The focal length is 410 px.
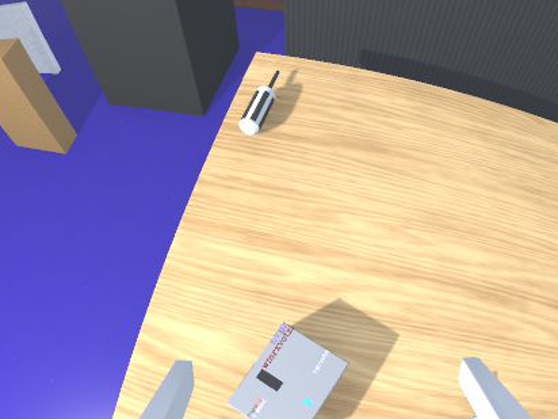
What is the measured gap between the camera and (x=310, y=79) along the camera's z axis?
44.6 cm

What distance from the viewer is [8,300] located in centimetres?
125.6

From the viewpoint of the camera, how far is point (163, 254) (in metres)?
1.327

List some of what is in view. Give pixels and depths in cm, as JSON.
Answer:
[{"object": "box", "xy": [287, 384], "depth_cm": 26.6}, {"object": "screwdriver", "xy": [259, 107], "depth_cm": 39.6}]

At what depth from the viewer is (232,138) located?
40.7 cm

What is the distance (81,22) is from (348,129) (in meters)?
1.317

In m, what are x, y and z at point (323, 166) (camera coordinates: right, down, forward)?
(0.042, -0.042, 0.387)

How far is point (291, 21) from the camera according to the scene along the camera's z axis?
0.609 m

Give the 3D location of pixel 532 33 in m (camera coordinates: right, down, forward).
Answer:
(0.371, -0.268, 0.481)

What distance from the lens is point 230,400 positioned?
0.261m

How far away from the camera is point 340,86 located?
0.439 meters

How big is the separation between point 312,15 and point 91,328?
1145mm

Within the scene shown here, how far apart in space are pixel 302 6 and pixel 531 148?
39.4cm

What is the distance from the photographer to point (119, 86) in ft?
5.096
